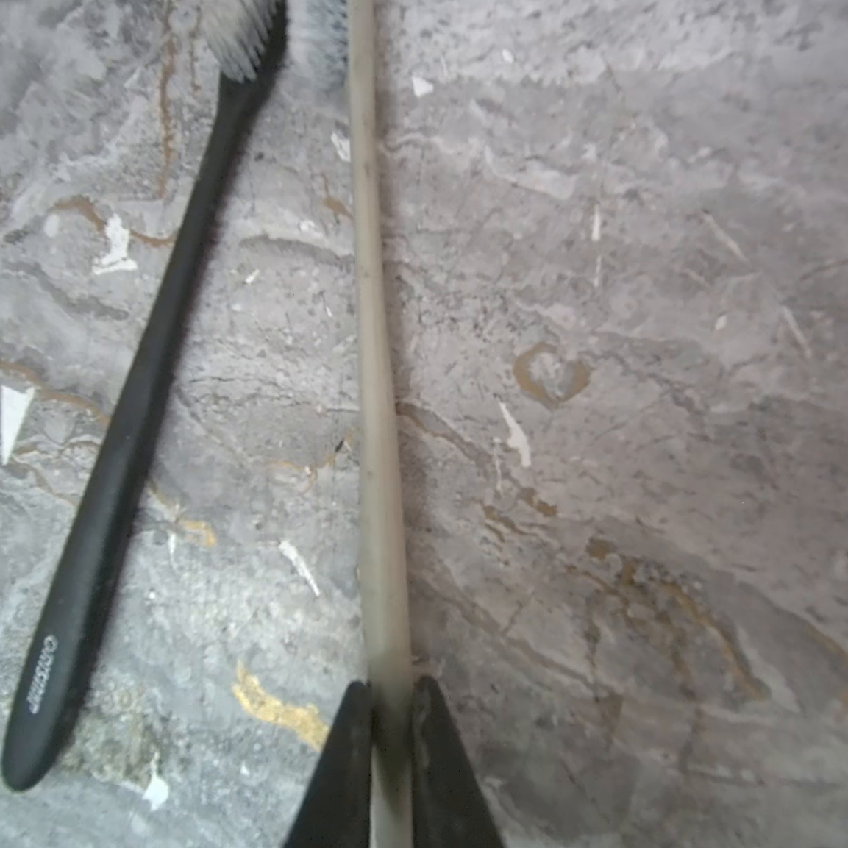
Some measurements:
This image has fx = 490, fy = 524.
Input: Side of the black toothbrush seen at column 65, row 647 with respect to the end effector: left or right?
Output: Left.
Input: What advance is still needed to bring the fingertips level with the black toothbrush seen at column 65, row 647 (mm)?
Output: About 19 millimetres, forward only.
